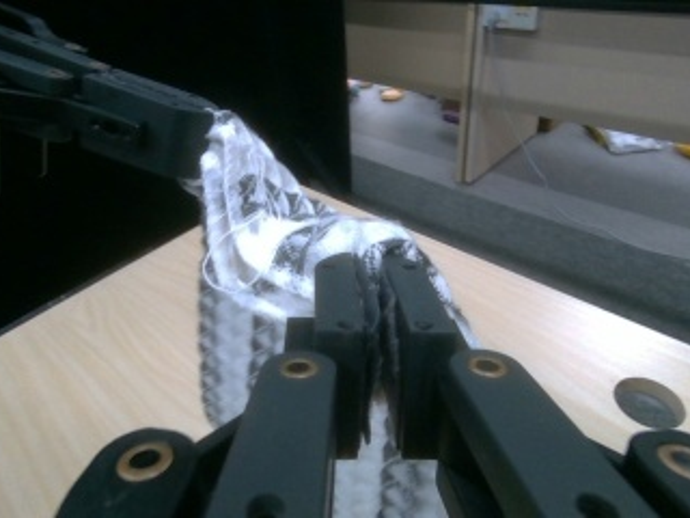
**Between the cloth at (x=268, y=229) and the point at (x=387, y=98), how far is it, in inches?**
106.6in

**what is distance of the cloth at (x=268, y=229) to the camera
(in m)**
0.129m

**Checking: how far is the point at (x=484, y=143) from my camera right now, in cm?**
182.4cm

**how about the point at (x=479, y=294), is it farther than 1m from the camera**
no

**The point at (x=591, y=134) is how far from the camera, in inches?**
82.9in

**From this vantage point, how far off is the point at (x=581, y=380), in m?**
0.412m

